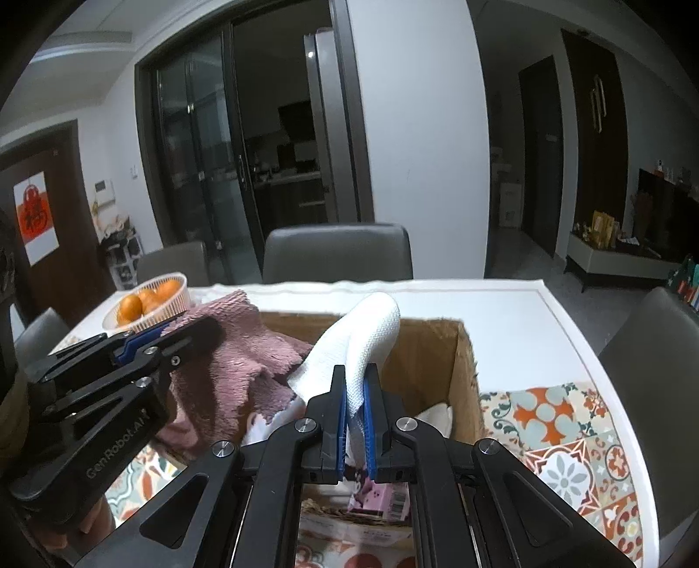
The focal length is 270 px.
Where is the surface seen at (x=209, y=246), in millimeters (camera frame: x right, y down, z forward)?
(-1003, -384, 1668)

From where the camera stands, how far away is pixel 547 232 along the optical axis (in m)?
2.238

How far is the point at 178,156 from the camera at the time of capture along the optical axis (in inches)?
53.02

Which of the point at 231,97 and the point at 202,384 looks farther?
the point at 231,97

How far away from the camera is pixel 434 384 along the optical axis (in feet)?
0.733

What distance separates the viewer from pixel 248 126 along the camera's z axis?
9.560ft

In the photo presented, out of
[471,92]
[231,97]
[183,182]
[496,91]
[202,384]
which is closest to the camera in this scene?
[202,384]

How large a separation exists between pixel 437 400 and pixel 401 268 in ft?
1.221

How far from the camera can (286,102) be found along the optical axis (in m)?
2.670

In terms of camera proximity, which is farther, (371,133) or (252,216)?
(252,216)

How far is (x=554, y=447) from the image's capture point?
20.3 cm

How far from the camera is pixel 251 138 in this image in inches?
119.38

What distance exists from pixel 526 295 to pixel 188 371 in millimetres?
553

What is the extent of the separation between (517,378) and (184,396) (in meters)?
0.363

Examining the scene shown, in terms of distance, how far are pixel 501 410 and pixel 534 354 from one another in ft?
0.402

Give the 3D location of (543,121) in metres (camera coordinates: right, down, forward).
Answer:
(1.956, -1.848, 1.778)

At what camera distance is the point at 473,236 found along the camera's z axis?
4.097 ft

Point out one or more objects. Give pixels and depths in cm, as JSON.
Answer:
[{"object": "white cloth", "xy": [371, 332], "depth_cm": 12.3}, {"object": "cardboard box", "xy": [437, 348], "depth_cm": 20.2}]
